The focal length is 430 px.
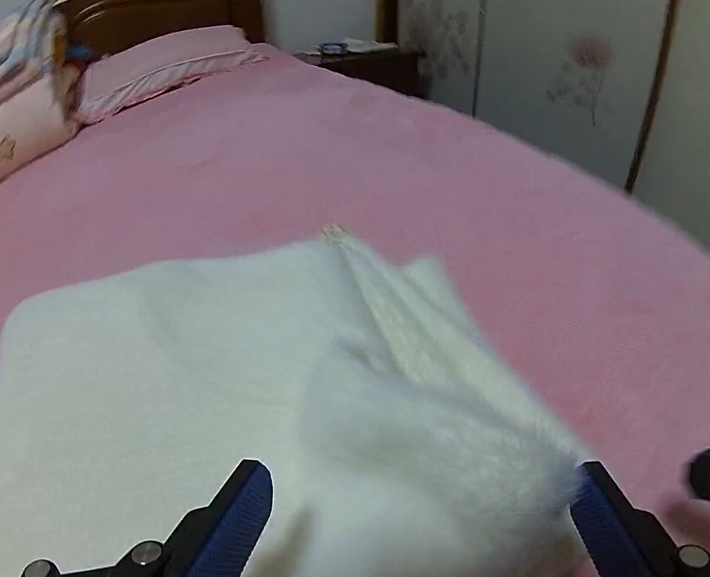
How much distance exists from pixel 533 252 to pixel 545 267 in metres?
0.021

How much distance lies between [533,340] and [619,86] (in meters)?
1.172

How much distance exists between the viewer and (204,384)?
212mm

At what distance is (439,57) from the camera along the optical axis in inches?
64.79

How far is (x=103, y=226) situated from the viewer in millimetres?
447

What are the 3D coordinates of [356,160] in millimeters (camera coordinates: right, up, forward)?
(-1, 143, 466)

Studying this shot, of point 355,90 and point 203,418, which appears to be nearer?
point 203,418

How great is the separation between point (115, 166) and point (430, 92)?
153.9 centimetres

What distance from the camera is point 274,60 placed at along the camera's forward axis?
3.985ft

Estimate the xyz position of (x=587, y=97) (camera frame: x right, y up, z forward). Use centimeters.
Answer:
(68.6, 62.3, 109.6)

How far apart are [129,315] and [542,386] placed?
0.864ft

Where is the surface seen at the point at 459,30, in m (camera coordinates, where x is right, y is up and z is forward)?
(0.372, 1.060, 1.471)

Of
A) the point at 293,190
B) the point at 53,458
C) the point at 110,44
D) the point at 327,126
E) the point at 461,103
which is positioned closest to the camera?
the point at 53,458

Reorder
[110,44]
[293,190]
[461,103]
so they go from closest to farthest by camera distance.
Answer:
[293,190]
[110,44]
[461,103]

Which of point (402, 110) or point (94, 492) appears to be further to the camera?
point (402, 110)

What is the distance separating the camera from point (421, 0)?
61.78 inches

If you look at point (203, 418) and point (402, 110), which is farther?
point (402, 110)

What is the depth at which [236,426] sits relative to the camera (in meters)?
0.190

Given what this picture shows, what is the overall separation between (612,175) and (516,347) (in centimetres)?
121.4

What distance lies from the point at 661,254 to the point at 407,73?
64.93 inches

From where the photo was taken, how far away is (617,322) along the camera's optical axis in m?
0.230

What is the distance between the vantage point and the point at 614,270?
0.890ft

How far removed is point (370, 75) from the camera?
5.196 ft
